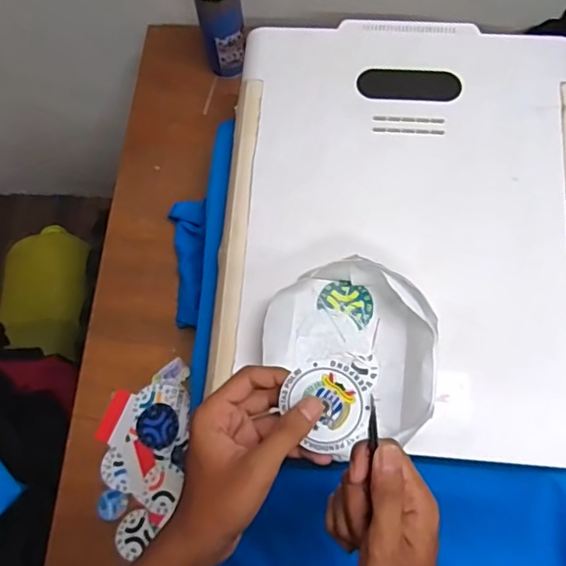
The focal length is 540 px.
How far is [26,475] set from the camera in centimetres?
85.0

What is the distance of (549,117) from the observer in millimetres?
619

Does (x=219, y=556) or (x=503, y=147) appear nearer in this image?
(x=219, y=556)

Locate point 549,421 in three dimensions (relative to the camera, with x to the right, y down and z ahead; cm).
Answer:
(26.3, 13.7, 53.6)

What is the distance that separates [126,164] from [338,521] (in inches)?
23.81

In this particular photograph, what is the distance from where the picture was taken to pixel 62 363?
100.9 cm

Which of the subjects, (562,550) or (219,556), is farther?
(562,550)

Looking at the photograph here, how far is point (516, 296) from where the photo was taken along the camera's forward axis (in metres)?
0.567

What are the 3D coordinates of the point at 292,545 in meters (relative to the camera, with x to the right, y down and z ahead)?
(0.011, 0.315, 0.651)

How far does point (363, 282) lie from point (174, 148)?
1.342 ft

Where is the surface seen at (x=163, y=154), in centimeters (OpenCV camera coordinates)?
(-18.2, -19.6, 81.5)

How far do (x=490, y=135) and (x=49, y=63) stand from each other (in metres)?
1.529

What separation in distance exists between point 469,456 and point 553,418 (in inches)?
3.68

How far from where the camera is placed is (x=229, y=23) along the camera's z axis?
30.40 inches

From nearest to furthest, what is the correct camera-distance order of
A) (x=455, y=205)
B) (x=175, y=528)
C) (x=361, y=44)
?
(x=175, y=528) < (x=455, y=205) < (x=361, y=44)

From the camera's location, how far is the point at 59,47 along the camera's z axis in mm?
1651

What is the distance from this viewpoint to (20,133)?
5.900 feet

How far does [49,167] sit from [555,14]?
5.384 feet

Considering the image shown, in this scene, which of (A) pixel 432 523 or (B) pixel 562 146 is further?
(B) pixel 562 146

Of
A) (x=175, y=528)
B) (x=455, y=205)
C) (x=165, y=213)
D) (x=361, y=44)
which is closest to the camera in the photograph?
(x=175, y=528)

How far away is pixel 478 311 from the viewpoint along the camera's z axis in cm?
56.1

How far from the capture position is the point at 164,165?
0.812 metres

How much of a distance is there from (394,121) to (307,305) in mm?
247
